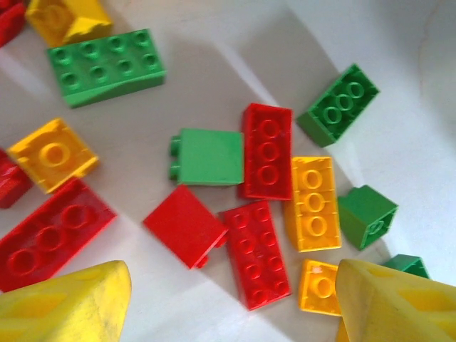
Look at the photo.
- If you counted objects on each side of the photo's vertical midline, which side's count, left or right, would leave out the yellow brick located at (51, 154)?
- Right.
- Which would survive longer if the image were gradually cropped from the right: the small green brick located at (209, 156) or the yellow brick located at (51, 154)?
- The yellow brick.
